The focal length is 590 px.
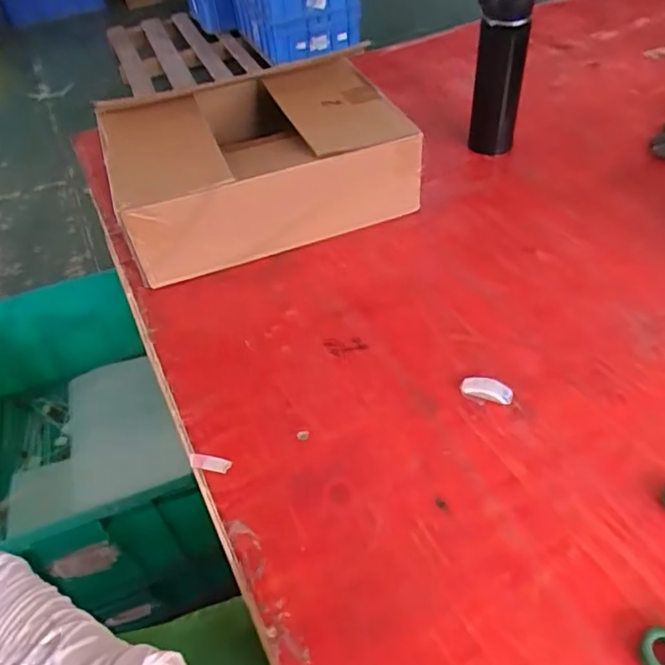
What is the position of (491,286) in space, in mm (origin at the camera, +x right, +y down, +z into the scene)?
(166, -48, 618)

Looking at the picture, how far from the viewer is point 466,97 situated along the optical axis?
945mm

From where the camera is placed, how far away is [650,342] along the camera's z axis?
1.882 feet

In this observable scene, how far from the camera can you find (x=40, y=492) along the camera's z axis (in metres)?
1.063

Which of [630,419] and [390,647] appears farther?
[630,419]

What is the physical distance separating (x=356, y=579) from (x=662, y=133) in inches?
28.46

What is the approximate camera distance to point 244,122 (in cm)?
81.8

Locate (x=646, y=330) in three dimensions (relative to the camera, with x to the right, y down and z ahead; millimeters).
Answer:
(309, -2, 584)

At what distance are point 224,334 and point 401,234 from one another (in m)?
0.249

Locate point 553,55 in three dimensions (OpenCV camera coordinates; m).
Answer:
(0.398, -0.499, 1.067)

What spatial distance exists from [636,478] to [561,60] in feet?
2.731

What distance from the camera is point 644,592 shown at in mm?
410

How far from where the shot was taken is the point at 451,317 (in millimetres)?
597

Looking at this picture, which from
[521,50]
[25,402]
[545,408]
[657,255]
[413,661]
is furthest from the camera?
[25,402]

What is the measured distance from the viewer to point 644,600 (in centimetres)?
40.7

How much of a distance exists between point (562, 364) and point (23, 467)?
96.0cm

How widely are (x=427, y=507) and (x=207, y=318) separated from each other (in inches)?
12.04

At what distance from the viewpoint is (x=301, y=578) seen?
442mm

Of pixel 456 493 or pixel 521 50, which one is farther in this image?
pixel 521 50

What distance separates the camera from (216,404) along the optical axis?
0.556 meters

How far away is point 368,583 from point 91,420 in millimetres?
935

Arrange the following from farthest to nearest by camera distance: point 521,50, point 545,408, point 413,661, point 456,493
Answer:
point 521,50 → point 545,408 → point 456,493 → point 413,661
